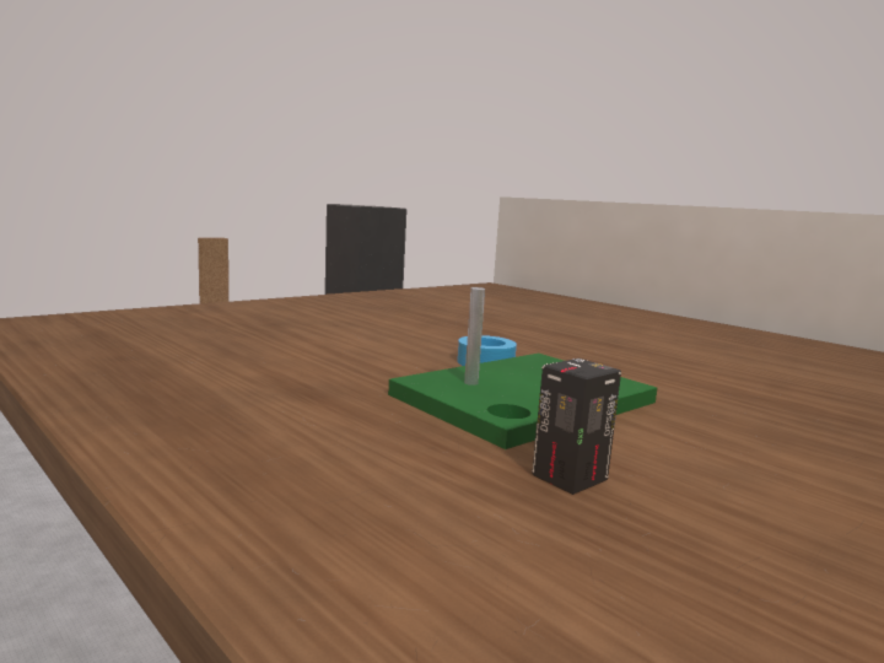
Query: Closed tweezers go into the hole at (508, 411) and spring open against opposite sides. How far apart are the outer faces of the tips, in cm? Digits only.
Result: 2.7
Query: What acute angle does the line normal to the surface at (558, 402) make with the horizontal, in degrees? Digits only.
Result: 0
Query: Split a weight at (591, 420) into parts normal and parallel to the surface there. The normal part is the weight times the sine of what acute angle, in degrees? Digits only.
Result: 0
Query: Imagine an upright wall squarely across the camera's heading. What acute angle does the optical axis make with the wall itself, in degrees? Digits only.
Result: 78
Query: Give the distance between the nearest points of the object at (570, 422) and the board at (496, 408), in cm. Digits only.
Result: 3.1
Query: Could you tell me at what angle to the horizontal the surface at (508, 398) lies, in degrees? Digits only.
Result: 1
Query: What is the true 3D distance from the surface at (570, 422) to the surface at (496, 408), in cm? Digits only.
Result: 9.8
